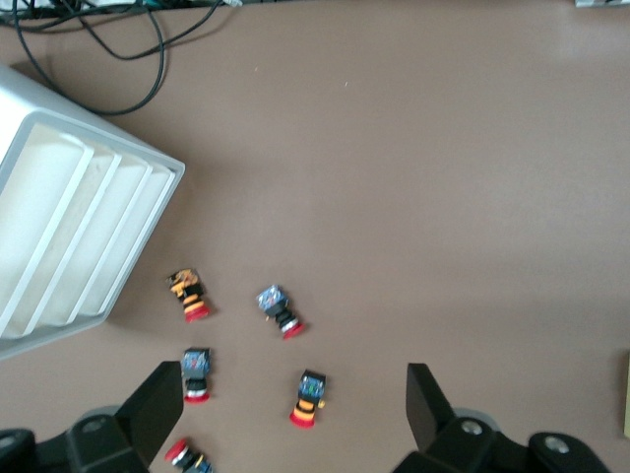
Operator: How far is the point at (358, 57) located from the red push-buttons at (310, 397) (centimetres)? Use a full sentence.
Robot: distance from the point at (358, 57) to the red push-buttons at (310, 397) is roughly 50.4 centimetres
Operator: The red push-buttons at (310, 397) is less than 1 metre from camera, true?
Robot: yes
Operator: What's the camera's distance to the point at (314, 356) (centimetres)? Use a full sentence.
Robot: Seen from the camera, the point at (314, 356) lies at a depth of 57.9 centimetres.
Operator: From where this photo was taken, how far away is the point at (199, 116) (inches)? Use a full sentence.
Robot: The distance between the lens and the point at (199, 116) is 23.1 inches.
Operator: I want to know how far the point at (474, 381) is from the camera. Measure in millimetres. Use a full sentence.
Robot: Relative to the camera, the point at (474, 381) sits at a depth of 558 millimetres.
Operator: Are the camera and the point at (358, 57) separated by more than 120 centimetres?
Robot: no
